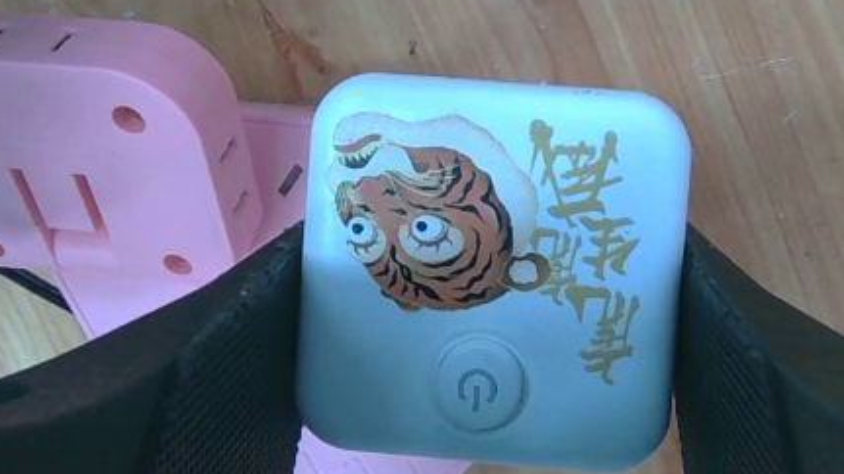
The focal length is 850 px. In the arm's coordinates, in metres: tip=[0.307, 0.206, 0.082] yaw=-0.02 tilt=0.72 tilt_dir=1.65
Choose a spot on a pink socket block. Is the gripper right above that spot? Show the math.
Pink socket block: at (87, 165)
Spot straight below the gripper: (493, 241)
Gap right in the picture: about -0.073 m
Gap up in the picture: about 0.013 m
Picture right, in the arm's axes = (cos(yaw), sin(yaw)) = (cos(-0.02), sin(-0.02)) = (1.000, -0.020)
Picture up, in the arm's axes = (-sin(yaw), cos(yaw)) = (0.020, 1.000)
Move = gap right * picture right + gap up * picture up = -0.073 * (1.000, -0.020) + 0.013 * (0.020, 1.000) = (-0.073, 0.014) m
Target = tip + move = (0.307, 0.206) + (-0.073, 0.014) = (0.234, 0.220) m
Distance to move = sqrt((-0.073)^2 + 0.014^2) = 0.074 m
Lined up (within 0.02 m)? 0.074 >= 0.02, so no
